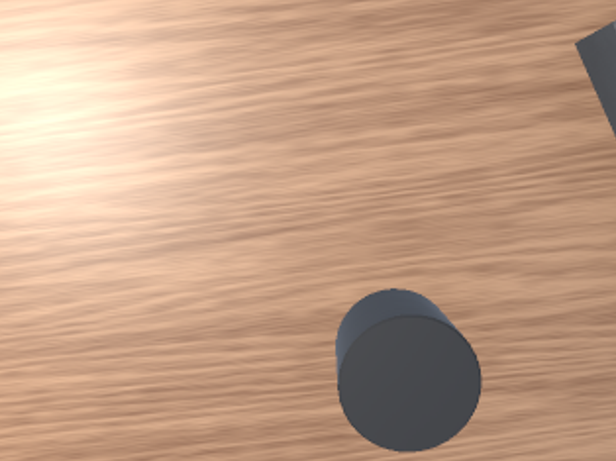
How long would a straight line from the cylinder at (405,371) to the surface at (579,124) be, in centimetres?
12 cm
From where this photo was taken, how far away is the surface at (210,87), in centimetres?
26 cm
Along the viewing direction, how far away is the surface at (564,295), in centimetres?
26 cm
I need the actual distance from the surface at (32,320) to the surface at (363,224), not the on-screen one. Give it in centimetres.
14 cm
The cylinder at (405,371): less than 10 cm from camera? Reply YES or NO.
NO
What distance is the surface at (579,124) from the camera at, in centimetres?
25 cm
